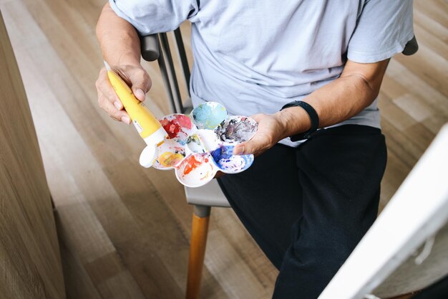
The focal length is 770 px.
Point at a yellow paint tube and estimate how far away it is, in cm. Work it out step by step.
Position in the image: (139, 118)
Endpoints: (104, 61), (156, 155)
Span in the image = √((156 − 104)² + (155 − 61)²) = 107 px
True span ≈ 15.1 cm
Distance from the camera = focal length × true span ÷ span in the image = 770 × 15.1 ÷ 107 = 108.7 cm
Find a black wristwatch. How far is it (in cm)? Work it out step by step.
Position in the image: (311, 116)
Endpoints: (300, 100), (308, 138)
Span in the image = √((308 − 300)² + (138 − 100)²) = 39 px
True span ≈ 5.9 cm
Distance from the camera = focal length × true span ÷ span in the image = 770 × 5.9 ÷ 39 = 116.5 cm
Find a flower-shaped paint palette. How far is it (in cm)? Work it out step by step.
Position in the image: (203, 143)
Endpoints: (142, 153), (256, 127)
Span in the image = √((256 − 142)² + (153 − 127)²) = 117 px
True span ≈ 17.6 cm
Distance from the camera = focal length × true span ÷ span in the image = 770 × 17.6 ÷ 117 = 115.8 cm
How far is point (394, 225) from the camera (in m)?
0.69
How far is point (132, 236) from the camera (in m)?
1.61
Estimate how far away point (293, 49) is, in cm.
122.0
